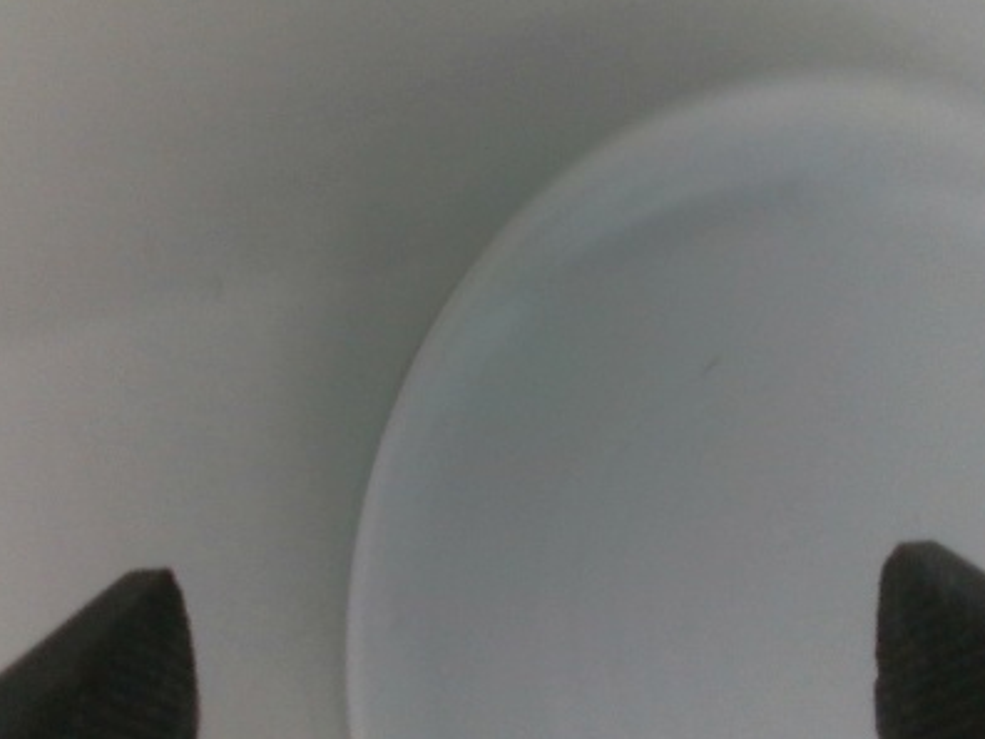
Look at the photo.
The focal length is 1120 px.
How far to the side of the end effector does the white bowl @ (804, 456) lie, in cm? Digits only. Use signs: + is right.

+5.5

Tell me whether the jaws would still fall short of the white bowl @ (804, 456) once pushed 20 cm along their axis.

nope

